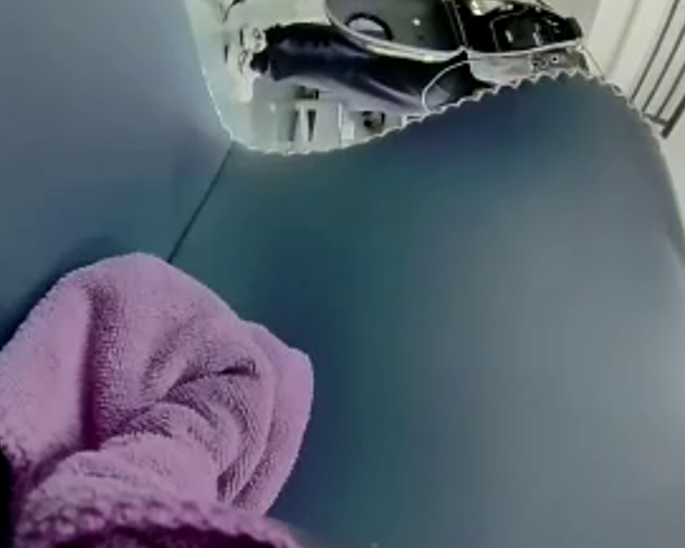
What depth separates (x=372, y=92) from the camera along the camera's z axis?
1.45 m

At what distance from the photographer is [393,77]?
140.0cm

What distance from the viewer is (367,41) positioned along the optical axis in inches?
51.48

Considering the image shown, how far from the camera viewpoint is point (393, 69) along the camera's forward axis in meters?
1.39

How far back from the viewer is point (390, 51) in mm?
1322

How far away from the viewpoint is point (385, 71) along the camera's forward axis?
55.00 inches
